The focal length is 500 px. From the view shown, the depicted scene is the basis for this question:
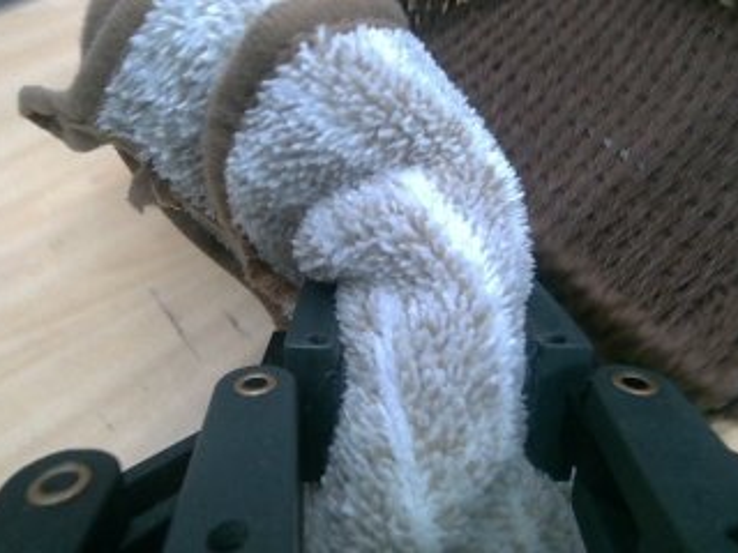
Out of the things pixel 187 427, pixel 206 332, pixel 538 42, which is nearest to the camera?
pixel 187 427

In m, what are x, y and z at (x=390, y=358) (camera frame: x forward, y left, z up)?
(0.078, -0.003, -0.013)

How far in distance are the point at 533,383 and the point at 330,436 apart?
33 millimetres

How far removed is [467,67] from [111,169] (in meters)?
0.211

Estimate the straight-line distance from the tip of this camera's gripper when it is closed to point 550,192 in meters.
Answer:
0.169

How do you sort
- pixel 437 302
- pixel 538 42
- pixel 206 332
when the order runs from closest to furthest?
pixel 437 302 < pixel 206 332 < pixel 538 42

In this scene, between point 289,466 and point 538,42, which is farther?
point 538,42

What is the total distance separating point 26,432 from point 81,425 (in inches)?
0.82

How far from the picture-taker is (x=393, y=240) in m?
0.080

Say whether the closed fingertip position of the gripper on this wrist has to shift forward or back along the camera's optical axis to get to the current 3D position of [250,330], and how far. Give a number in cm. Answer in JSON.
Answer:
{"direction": "forward", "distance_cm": 10.8}

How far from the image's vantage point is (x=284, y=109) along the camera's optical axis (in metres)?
0.086

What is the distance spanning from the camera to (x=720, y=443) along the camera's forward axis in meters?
0.062

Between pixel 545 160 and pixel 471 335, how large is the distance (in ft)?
0.698

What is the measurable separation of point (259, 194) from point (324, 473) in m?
0.049

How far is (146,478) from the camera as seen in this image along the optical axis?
0.066 m

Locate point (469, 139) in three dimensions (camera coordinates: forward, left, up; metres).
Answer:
(0.084, -0.017, 0.023)

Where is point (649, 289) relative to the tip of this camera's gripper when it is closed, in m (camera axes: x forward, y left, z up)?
(0.110, -0.117, 0.002)

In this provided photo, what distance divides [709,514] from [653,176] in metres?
0.248

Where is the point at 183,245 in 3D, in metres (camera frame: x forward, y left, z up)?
(0.243, 0.090, 0.015)

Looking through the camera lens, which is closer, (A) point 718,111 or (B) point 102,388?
(B) point 102,388

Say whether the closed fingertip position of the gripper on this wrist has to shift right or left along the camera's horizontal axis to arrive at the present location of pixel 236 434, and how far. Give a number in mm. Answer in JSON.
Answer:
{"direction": "left", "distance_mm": 25}

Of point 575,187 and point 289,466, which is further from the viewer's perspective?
point 575,187

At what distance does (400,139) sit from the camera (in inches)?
3.27

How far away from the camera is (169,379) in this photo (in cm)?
20.8

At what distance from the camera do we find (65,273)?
232 millimetres

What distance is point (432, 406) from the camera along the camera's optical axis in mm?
76

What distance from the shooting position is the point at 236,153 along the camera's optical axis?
9.0 centimetres
